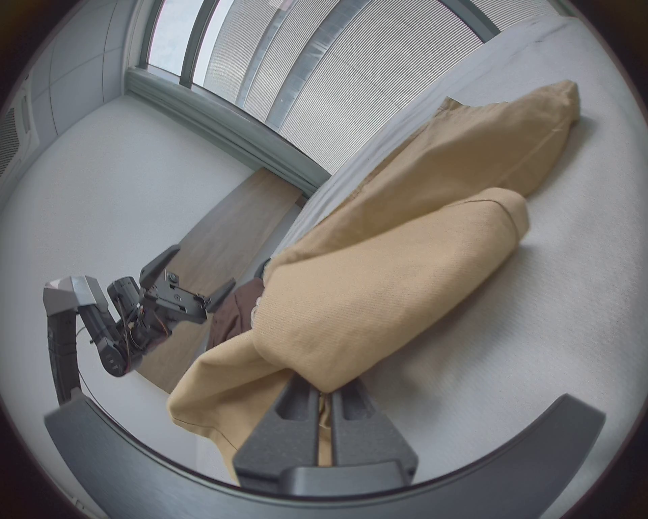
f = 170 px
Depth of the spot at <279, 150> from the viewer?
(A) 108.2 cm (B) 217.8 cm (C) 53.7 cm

A

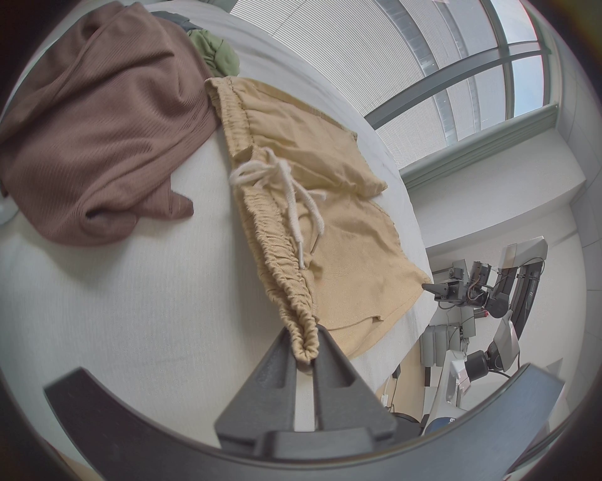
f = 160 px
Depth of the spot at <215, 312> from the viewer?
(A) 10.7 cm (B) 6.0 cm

A

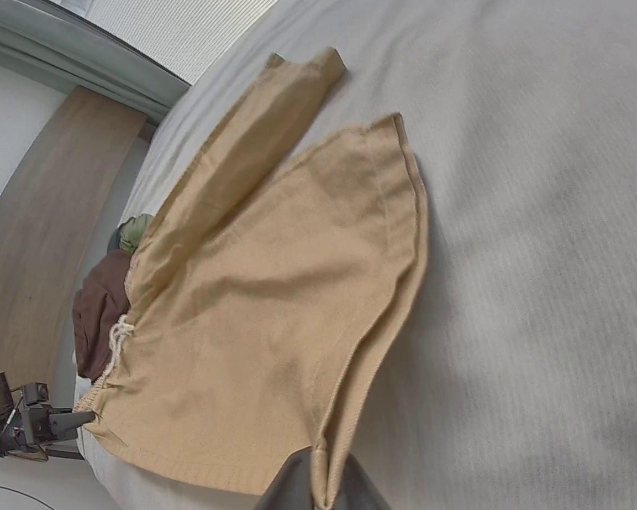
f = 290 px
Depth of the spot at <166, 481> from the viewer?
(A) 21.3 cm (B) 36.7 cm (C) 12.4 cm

A

